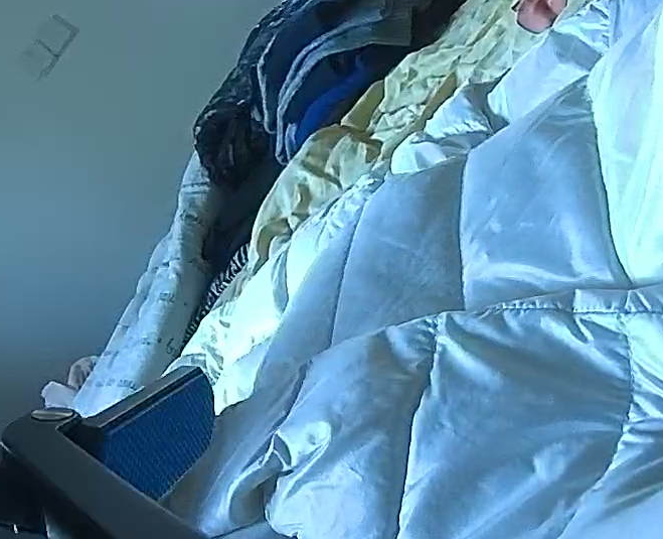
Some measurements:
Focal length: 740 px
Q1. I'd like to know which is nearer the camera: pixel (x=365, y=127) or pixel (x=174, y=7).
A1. Pixel (x=365, y=127)

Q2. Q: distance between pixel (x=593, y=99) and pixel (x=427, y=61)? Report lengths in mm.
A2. 439 mm

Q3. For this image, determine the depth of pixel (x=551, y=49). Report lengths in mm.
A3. 254 mm

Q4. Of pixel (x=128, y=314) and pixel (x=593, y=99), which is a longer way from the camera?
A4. Pixel (x=128, y=314)

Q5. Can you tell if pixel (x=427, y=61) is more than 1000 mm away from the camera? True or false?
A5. False

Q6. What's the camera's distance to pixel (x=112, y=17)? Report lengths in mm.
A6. 1974 mm

